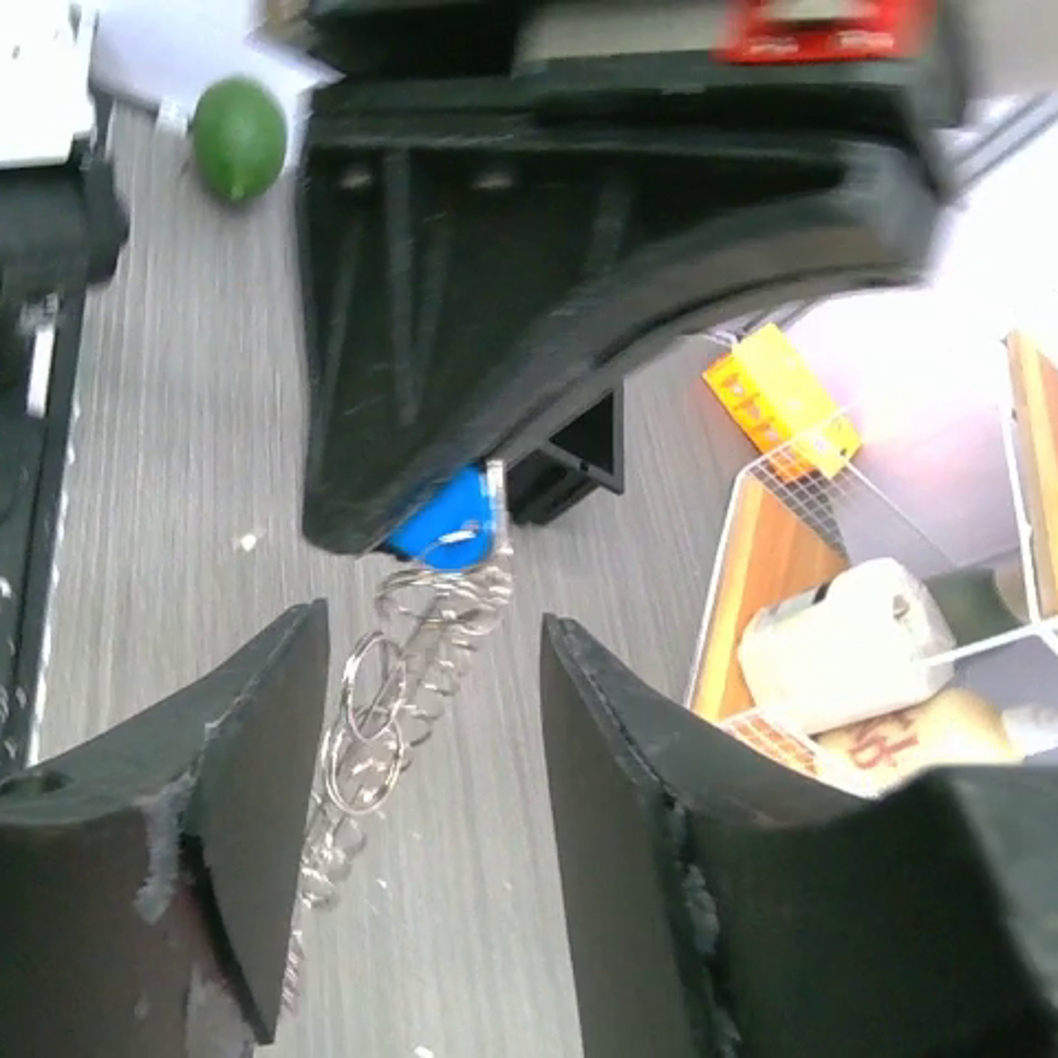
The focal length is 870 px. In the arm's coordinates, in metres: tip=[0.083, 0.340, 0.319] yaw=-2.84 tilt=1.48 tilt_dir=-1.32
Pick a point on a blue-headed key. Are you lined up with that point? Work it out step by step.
Blue-headed key: pixel (444, 525)
Going straight down, the gripper lands at: (89, 909)
Gap right in the image ≈ 0.005 m
Gap up in the image ≈ 0.026 m
Image right, in the arm's axes = (cos(yaw), sin(yaw)) = (cos(-2.84), sin(-2.84)) = (-0.955, -0.297)
Image up, in the arm's axes = (-sin(yaw), cos(yaw)) = (0.297, -0.955)
Move = gap right × image right + gap up × image up = 0.005 × (-0.955, -0.297) + 0.026 × (0.297, -0.955) = (0.003, -0.026) m
New position = tip + move = (0.083, 0.340) + (0.003, -0.026) = (0.086, 0.314) m
Length of the move = √(0.003² + (-0.026)²) = 0.026 m
Lined up (within 0.02 m)? 0.026 ≥ 0.02, so no
